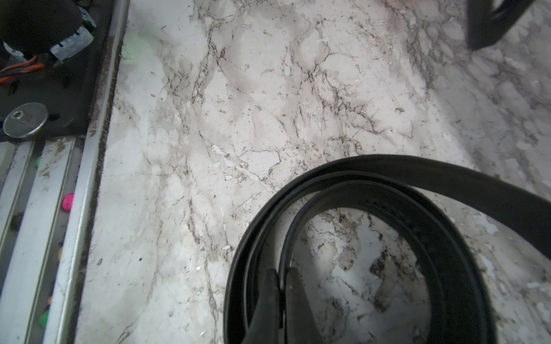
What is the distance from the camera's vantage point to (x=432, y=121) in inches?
6.71

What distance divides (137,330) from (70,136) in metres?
0.146

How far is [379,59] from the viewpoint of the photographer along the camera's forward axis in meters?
0.198

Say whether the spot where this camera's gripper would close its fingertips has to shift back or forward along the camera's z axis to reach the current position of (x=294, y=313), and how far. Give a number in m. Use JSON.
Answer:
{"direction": "back", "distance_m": 0.028}

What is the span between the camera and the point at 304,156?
0.509 ft

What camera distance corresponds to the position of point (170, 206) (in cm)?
13.9

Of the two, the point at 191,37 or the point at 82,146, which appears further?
the point at 191,37

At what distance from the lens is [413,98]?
180 mm

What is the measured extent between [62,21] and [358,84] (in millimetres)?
259

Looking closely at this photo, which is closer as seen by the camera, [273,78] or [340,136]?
[340,136]

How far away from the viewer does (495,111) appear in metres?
0.176

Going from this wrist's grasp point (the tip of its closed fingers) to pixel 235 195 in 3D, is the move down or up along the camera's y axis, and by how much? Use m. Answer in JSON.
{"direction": "up", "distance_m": 0.033}

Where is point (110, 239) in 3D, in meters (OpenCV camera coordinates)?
(-0.112, 0.044, 0.130)

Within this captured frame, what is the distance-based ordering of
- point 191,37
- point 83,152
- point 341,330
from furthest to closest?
point 191,37, point 83,152, point 341,330

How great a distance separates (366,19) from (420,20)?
2.51 inches

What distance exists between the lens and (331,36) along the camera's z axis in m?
0.210

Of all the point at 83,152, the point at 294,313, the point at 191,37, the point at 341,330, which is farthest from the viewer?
the point at 191,37

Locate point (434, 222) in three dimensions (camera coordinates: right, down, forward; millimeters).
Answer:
(96, 30, 117)

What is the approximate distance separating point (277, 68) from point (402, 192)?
15.0 centimetres

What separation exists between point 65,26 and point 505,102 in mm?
396

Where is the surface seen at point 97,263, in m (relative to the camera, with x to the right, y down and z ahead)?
(-0.116, 0.056, 0.124)

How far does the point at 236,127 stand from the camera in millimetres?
164

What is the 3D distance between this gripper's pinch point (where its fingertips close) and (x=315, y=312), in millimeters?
43

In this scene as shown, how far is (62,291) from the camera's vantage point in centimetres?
11.5

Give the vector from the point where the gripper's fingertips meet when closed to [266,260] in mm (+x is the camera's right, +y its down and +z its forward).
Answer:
(-7, 4, 31)

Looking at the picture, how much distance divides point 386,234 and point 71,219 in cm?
21.6

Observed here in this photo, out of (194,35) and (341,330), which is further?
(194,35)
